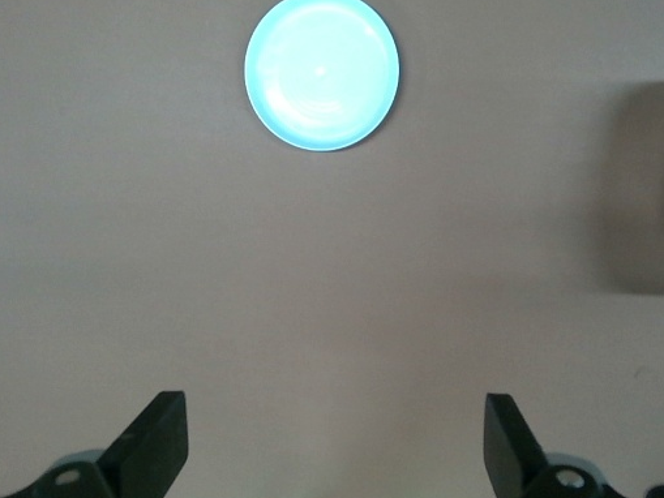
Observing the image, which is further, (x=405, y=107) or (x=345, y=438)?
(x=345, y=438)

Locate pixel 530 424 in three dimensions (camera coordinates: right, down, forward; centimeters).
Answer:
(26.3, 23.3, 65.8)

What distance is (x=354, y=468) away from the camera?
707mm

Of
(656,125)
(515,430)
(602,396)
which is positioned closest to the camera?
(515,430)

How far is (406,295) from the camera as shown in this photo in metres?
0.649

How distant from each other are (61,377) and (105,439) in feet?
0.357

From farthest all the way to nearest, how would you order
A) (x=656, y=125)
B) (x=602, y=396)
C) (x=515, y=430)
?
(x=602, y=396), (x=656, y=125), (x=515, y=430)

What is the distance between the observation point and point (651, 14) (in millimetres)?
543

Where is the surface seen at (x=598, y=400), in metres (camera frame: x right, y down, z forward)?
(0.346, 0.198, 0.639)

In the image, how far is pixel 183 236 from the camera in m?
0.678

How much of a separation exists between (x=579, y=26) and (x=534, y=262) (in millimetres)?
284

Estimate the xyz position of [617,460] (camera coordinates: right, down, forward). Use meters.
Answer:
(0.379, 0.281, 0.650)

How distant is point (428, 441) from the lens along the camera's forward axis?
0.684m

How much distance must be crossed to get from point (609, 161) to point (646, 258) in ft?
0.429

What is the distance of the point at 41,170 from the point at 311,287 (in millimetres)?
390

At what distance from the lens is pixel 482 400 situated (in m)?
0.662

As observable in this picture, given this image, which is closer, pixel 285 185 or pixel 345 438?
pixel 285 185

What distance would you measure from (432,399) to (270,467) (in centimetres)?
24.9

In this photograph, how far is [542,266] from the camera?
24.29 inches

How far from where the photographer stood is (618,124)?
1.874 ft

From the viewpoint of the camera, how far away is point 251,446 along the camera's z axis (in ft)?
2.372

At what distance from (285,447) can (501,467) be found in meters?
0.634

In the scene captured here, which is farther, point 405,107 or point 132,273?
point 132,273
